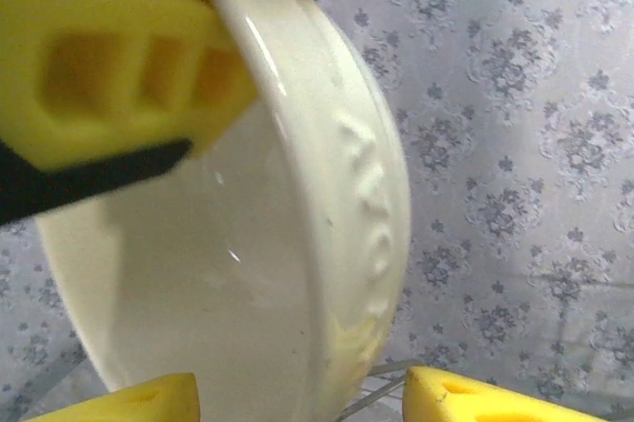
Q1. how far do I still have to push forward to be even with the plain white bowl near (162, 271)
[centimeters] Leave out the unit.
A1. 5.7

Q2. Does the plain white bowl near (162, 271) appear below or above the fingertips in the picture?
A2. above

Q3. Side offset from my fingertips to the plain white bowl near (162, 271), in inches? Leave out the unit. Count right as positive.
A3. -1.8

